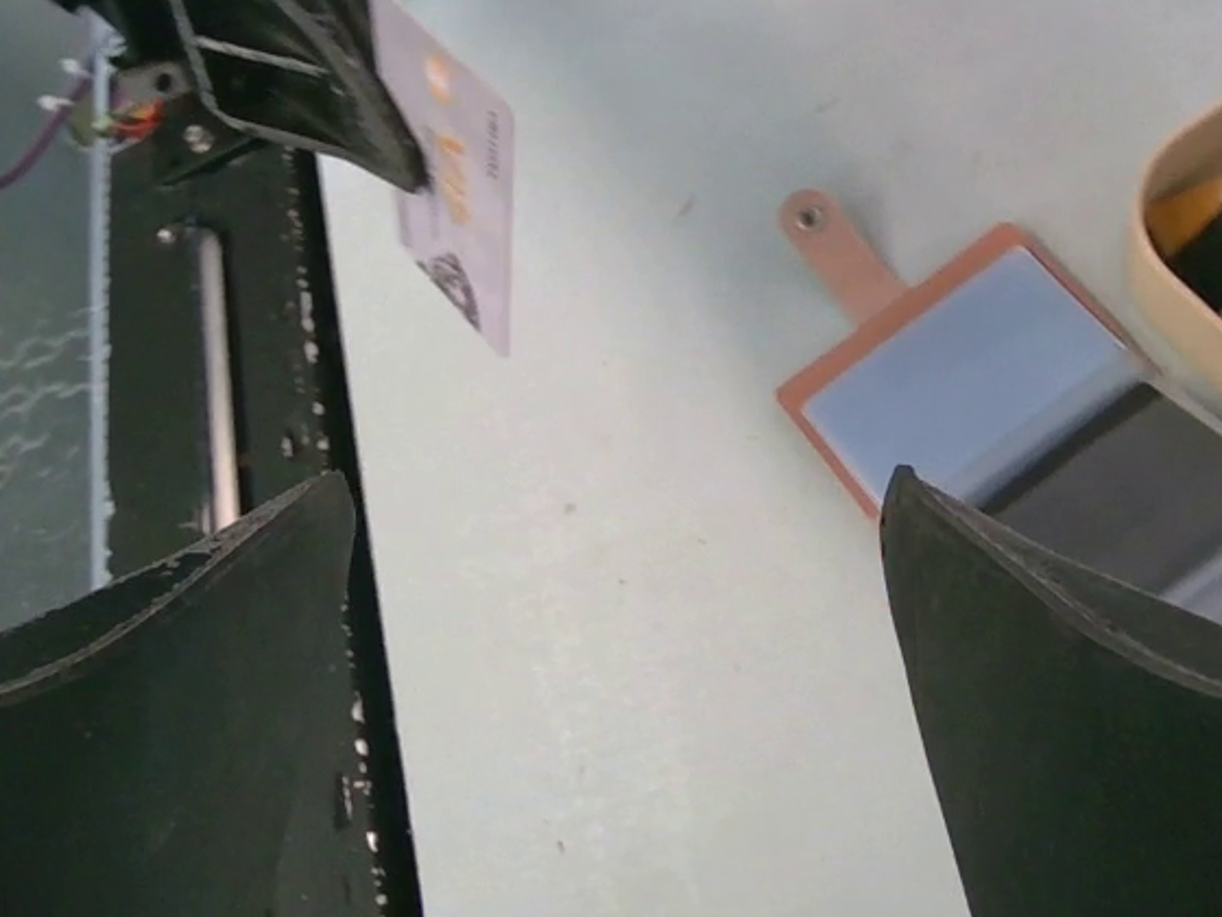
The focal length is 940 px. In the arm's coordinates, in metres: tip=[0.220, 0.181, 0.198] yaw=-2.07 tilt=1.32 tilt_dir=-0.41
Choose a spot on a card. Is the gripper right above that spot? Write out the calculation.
Card: at (454, 164)
Where the gripper would land: (800, 659)
Offset right in the image ≈ -0.050 m
Offset up in the image ≈ 0.096 m
Image right, in the arm's axes = (cos(yaw), sin(yaw)) = (cos(-2.07), sin(-2.07)) = (-0.479, -0.878)
Image up, in the arm's axes = (-sin(yaw), cos(yaw)) = (0.878, -0.479)
Move = offset right * image right + offset up * image up = -0.050 * (-0.479, -0.878) + 0.096 * (0.878, -0.479) = (0.108, -0.002) m
New position = tip + move = (0.220, 0.181) + (0.108, -0.002) = (0.328, 0.179) m
Length of the move = sqrt(0.108^2 + (-0.002)^2) = 0.108 m
Lined up (within 0.02 m)? 0.108 >= 0.02, so no
